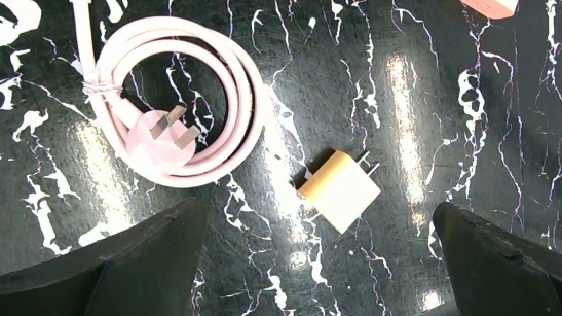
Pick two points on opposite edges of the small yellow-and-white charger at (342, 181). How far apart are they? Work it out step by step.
Real span ≈ 4.3 cm
Edges: (324, 164), (367, 205)
Apparent span = √((367 - 324)² + (205 - 164)²) = 59 px
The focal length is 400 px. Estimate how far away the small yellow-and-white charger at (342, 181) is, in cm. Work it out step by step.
Depth = focal length · real span / apparent span = 400 · 4.3 / 59 = 29.2 cm
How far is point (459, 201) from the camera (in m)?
0.350
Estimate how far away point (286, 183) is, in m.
0.289
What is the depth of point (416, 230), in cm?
33.8
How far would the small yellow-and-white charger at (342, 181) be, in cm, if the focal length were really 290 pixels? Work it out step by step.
Depth = focal length · real span / apparent span = 290 · 4.3 / 59 = 21.1 cm
